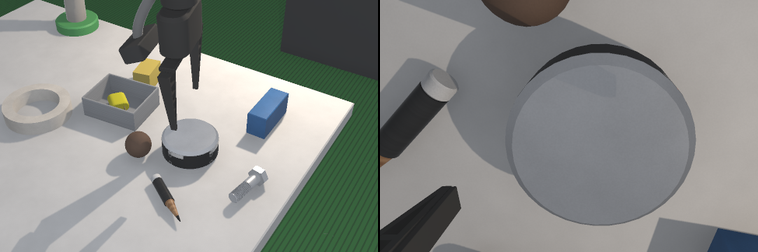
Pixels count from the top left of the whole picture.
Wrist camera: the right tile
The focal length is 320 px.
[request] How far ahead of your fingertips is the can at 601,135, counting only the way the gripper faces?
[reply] 4.4 cm
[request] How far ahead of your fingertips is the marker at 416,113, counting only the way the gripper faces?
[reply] 6.2 cm
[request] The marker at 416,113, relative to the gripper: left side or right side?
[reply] left
